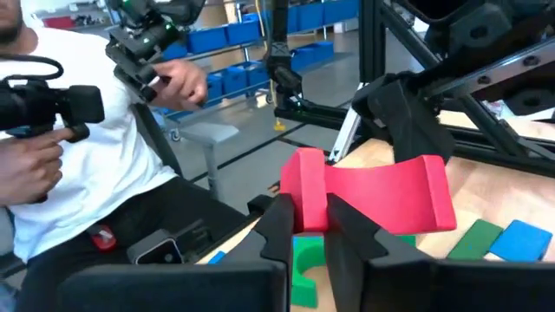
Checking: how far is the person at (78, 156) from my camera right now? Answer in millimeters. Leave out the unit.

662

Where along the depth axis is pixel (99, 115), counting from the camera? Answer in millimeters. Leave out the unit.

377

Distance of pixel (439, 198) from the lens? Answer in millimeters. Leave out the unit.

107

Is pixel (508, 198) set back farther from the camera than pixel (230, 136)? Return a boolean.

False

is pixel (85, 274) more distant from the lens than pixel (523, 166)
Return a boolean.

False

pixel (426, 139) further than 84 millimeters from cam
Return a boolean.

True

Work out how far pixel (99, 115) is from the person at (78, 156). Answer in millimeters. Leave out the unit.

373

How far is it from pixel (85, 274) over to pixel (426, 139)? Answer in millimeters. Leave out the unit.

178

